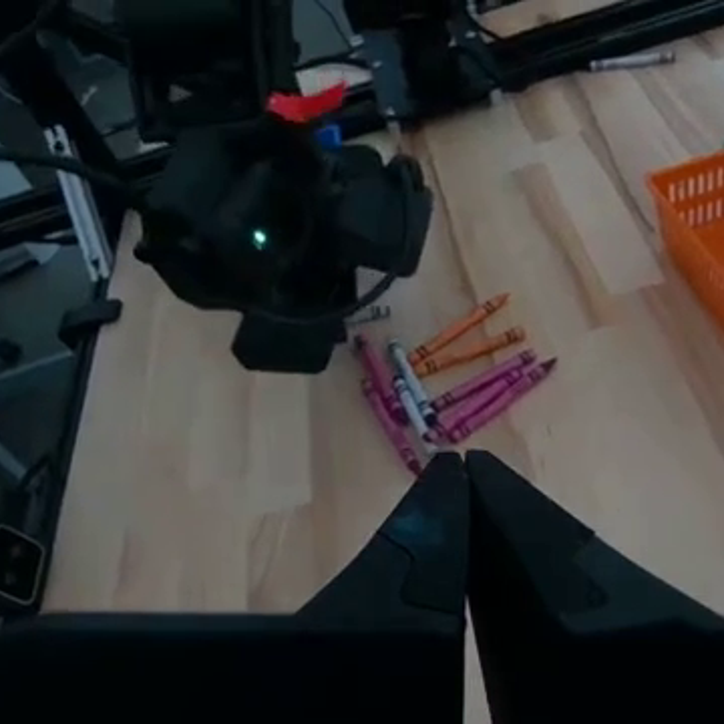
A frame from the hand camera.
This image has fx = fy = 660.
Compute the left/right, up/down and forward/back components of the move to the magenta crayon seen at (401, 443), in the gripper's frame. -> Left: 0.7 centimetres; down: 14.6 centimetres; forward: 29.3 centimetres
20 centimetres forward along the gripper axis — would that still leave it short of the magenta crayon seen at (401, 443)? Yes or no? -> Yes
